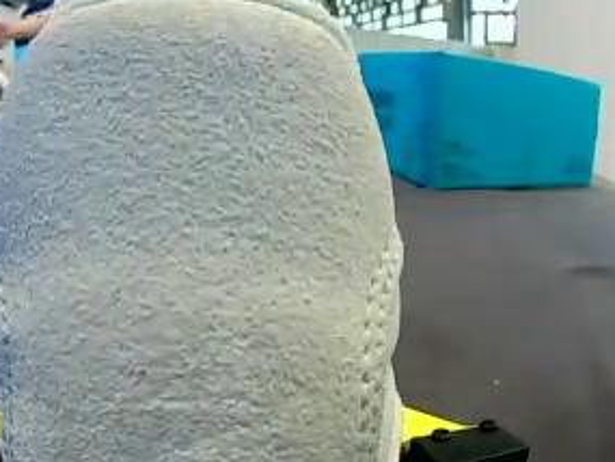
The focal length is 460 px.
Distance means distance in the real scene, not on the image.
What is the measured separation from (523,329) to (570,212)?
0.880 ft

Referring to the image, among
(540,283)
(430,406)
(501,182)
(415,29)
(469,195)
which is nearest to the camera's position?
(430,406)

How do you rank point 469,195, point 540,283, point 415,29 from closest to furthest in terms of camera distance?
point 540,283
point 469,195
point 415,29

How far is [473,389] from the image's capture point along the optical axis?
167 millimetres

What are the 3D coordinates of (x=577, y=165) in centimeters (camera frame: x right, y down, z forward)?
(36.8, -8.5, 52.9)

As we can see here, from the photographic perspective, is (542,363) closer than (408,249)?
Yes

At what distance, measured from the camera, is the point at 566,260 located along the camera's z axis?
297 millimetres

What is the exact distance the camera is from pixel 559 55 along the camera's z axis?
176.12 inches

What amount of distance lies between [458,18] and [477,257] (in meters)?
6.445

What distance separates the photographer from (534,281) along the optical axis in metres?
0.262

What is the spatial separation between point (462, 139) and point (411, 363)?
32.4 cm

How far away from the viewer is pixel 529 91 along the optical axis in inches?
18.10

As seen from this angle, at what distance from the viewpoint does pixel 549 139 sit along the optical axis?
0.494m

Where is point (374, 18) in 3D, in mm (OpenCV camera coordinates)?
(1170, -3251, 6495)

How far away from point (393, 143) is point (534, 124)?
0.573ft

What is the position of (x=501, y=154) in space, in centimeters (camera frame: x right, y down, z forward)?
(22.0, -8.3, 47.1)

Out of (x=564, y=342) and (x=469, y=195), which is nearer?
(x=564, y=342)

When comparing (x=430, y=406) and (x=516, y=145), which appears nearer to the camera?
(x=430, y=406)

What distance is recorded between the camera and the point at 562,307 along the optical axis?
23.1 cm

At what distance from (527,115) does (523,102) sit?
0.017 meters

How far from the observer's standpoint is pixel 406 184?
468 mm

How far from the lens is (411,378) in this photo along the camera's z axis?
0.571 feet

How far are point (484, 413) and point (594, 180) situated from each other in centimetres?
59.0
